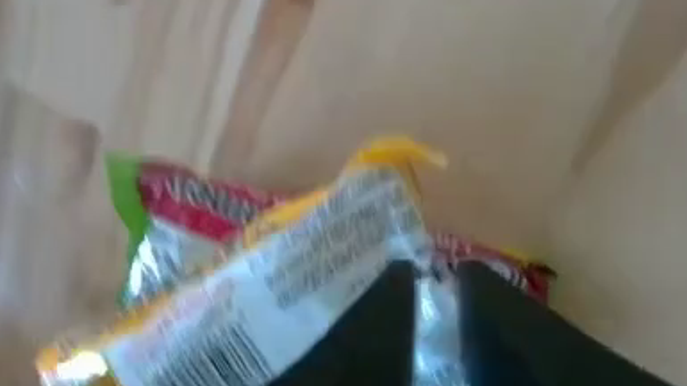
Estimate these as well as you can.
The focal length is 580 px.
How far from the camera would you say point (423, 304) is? About 10.8 centimeters
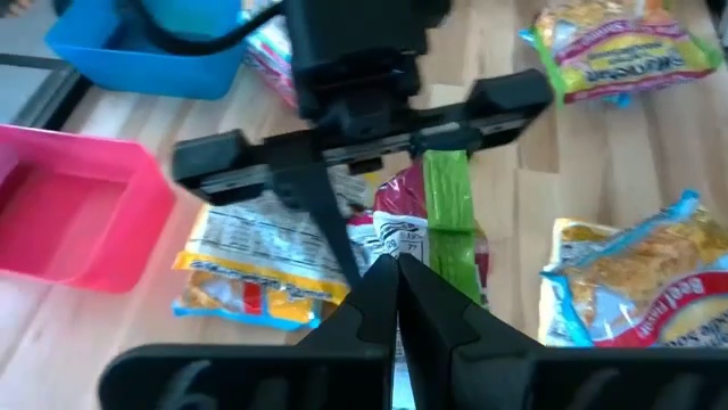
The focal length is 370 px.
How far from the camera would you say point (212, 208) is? About 27.1 centimeters
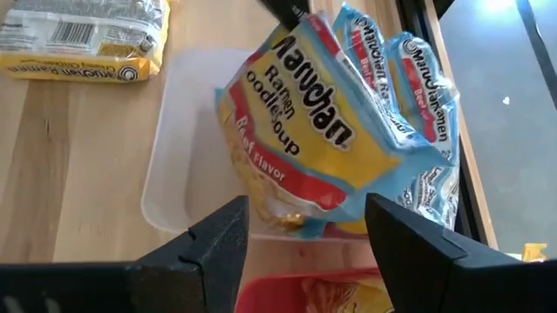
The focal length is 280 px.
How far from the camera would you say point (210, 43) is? About 27.9 centimeters
